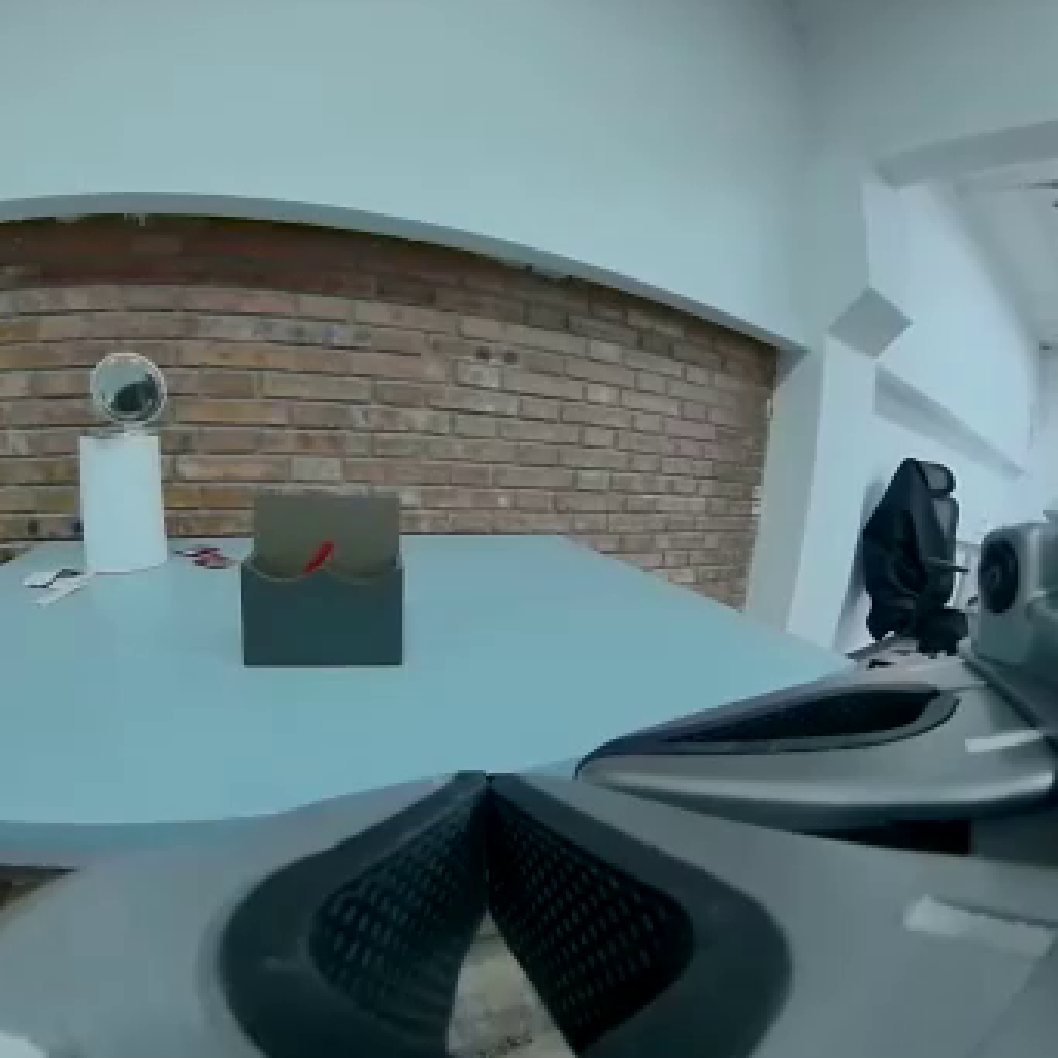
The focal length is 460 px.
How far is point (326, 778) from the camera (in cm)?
28.2
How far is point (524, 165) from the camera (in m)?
0.81
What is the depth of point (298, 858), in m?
0.07
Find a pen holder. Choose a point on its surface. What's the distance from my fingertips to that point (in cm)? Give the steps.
Where the fingertips would meet: at (505, 769), depth ≈ 11.0 cm
Pen holder: at (329, 617), depth ≈ 42.3 cm
Forward = object depth − fingertip depth = 42.3 − 11.0 = 31.3 cm
Right of the fingertips ≈ -14.2 cm
Down from the fingertips ≈ 0.5 cm
Straight-line distance = √(forward² + right² + down²) = √(31.3² + (-14.2)² + 0.5²) = 34.4 cm
